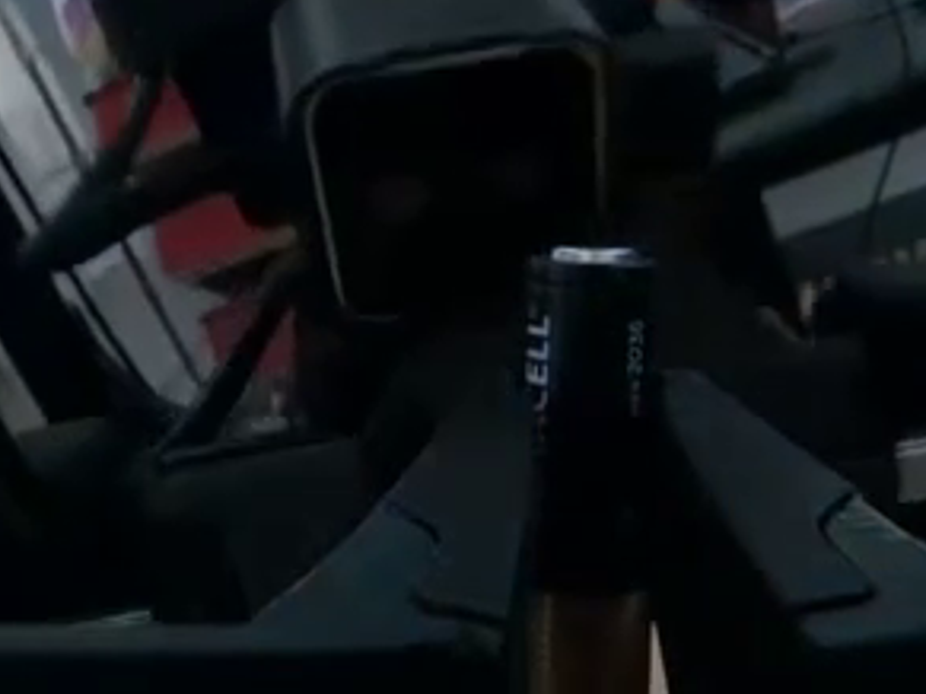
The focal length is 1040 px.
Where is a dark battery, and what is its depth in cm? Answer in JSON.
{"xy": [593, 386], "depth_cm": 9.4}
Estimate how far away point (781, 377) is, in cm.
14.8
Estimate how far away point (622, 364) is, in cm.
9.4
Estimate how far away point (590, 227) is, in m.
0.17
